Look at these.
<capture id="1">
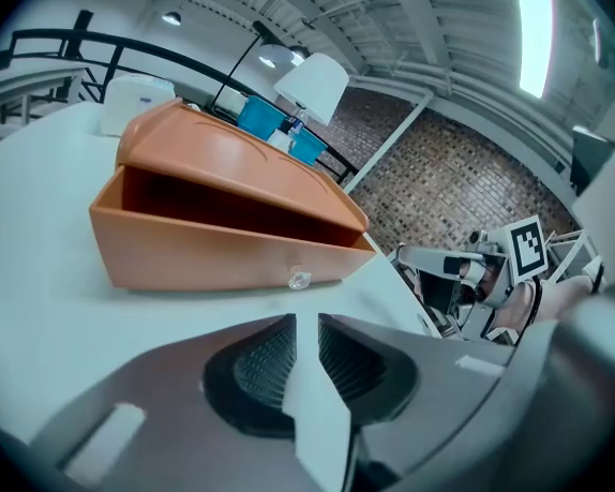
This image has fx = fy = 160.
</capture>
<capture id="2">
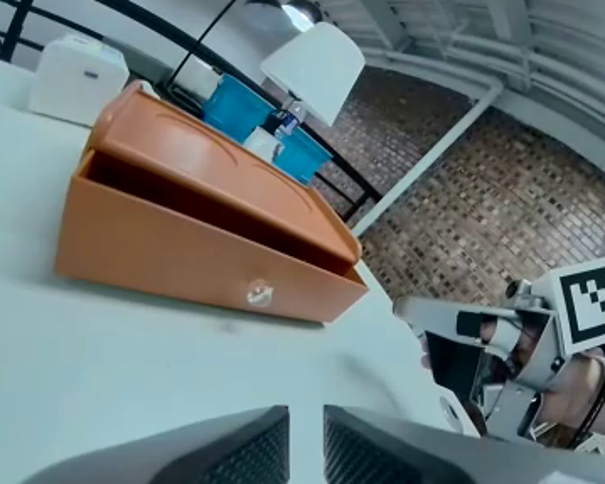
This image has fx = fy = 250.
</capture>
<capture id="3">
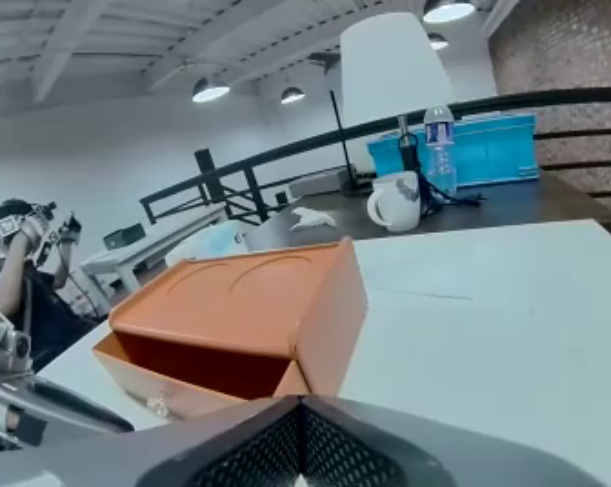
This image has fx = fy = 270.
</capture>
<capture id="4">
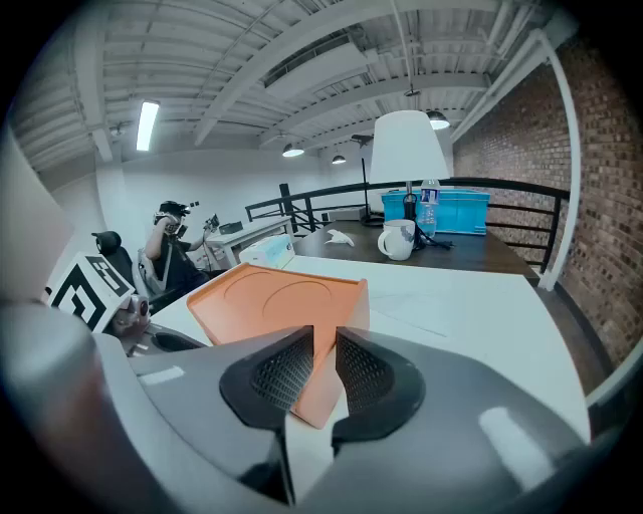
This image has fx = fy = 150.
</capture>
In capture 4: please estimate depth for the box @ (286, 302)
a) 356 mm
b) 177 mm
b) 177 mm

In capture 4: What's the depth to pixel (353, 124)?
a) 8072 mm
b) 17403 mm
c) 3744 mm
c) 3744 mm

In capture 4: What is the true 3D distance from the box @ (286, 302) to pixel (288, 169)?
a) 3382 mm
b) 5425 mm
b) 5425 mm

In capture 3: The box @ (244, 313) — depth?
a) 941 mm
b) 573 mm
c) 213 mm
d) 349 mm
c) 213 mm

